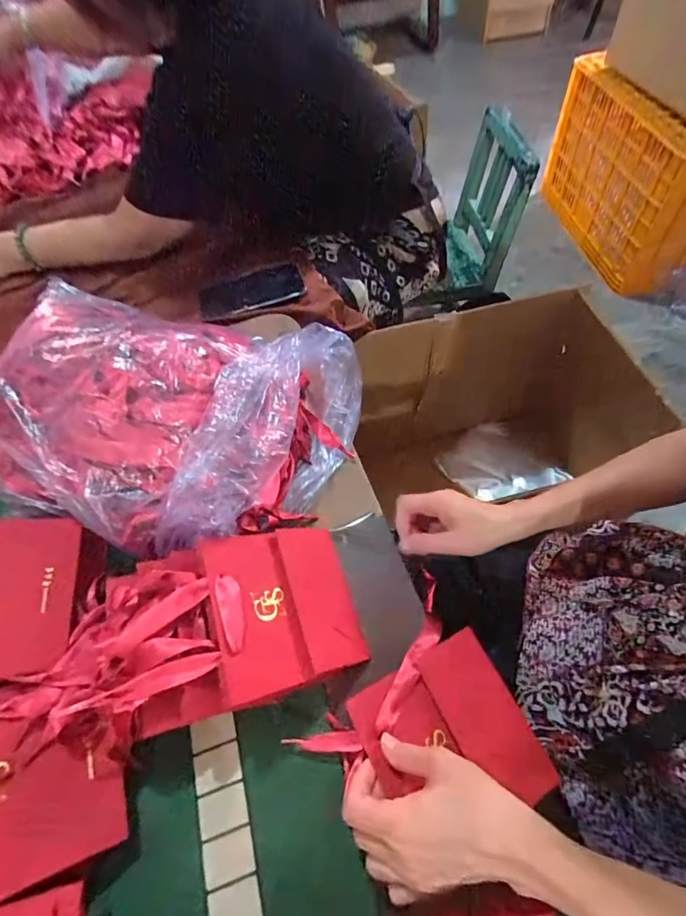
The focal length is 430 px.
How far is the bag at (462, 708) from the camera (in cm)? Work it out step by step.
Edges: (409, 703), (558, 780)
Real span ≈ 14.5 cm
Span in the image = √((558 - 409)² + (780 - 703)²) = 168 px
Depth = focal length · real span / span in the image = 430 · 14.5 / 168 = 37.1 cm
